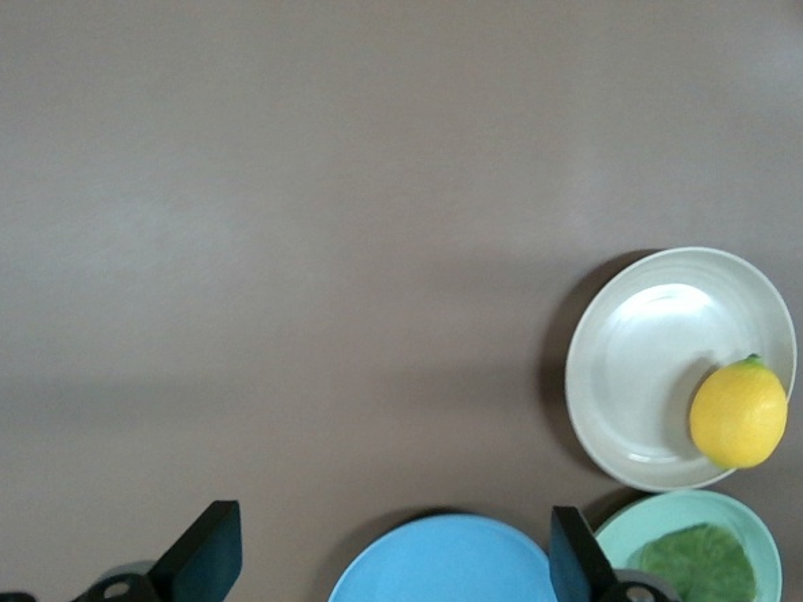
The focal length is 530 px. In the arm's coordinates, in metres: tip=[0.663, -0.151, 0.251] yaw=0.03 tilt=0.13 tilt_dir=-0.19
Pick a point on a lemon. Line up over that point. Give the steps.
Lemon: at (738, 420)
Spot straight below the gripper: (374, 377)
Offset right in the picture ~ 0.267 m
Offset up in the picture ~ -0.035 m
Picture right, in the arm's axes = (cos(yaw), sin(yaw)) = (cos(0.03), sin(0.03)) = (1.000, 0.030)
Picture up, in the arm's axes = (-sin(yaw), cos(yaw)) = (-0.030, 1.000)
Move = offset right * picture right + offset up * picture up = 0.267 * (1.000, 0.030) + (-0.035) * (-0.030, 1.000) = (0.268, -0.027) m
Target = tip + move = (0.663, -0.151) + (0.268, -0.027) = (0.931, -0.178) m
Length of the move = sqrt(0.268**2 + (-0.027)**2) = 0.269 m
Lined up before the move (within 0.02 m)? 0.269 >= 0.02, so no
